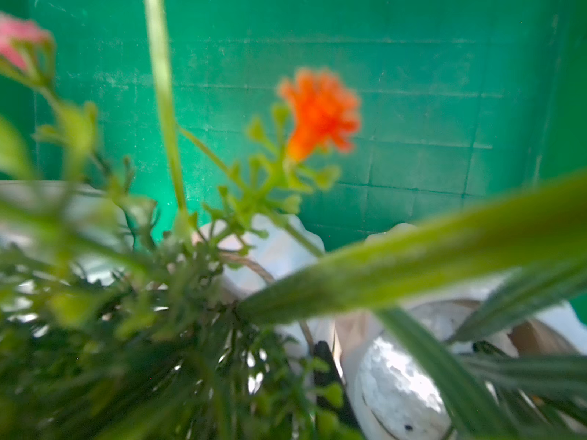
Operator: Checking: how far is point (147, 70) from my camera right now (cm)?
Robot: I'd estimate 17.9 centimetres.
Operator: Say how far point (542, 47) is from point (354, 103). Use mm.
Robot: Looks like 101 millimetres.
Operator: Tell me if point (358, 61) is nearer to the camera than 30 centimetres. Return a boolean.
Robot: True
